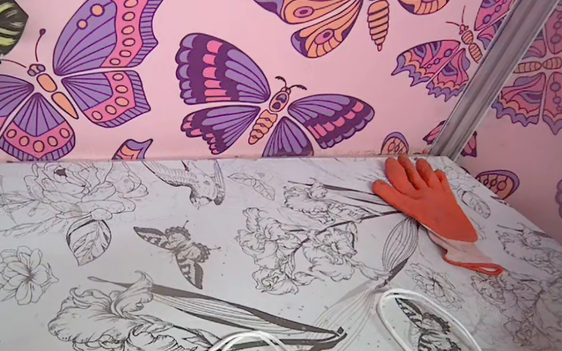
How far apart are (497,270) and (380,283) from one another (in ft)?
0.610

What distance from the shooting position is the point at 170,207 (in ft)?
1.695

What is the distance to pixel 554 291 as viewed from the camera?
26.34 inches

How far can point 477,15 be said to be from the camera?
80.0cm

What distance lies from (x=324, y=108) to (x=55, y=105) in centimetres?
40.7

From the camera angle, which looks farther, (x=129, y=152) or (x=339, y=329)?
(x=129, y=152)

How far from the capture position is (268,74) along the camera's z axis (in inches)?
25.48

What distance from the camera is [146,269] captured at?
1.408ft

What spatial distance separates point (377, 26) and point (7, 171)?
53.6cm

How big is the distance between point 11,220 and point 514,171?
0.781 meters

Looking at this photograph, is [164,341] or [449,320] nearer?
[164,341]

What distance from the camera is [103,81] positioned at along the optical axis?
20.19 inches

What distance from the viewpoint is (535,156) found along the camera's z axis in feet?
2.771

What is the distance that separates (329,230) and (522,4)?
1.588ft

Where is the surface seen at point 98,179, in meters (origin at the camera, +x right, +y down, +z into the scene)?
(-0.215, 0.004, 0.505)

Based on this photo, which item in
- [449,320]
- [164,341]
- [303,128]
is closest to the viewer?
[164,341]

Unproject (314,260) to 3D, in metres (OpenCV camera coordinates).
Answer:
(0.031, 0.089, 0.543)

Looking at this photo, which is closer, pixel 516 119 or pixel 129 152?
pixel 129 152

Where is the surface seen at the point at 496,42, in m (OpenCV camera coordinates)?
(0.328, -0.201, 0.854)

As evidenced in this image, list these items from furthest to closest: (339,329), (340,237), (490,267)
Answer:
(490,267) → (340,237) → (339,329)

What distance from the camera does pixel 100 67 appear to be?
0.504 m

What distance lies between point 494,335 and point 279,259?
9.25 inches

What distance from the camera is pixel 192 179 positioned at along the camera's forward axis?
579mm
